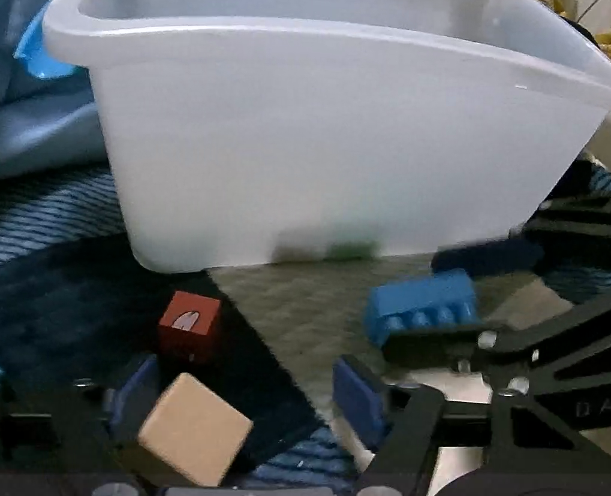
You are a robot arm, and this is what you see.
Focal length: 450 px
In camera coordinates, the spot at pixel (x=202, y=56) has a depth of 11.6 centimetres.
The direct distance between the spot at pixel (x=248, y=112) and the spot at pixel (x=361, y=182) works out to 6.4 centimetres.
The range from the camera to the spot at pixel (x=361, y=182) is 19.3 centimetres.
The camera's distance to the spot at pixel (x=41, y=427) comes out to 7.6 centimetres.
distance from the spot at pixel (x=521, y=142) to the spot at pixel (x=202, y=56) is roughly 15.0 centimetres
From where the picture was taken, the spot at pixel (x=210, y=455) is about 11.6 centimetres away.
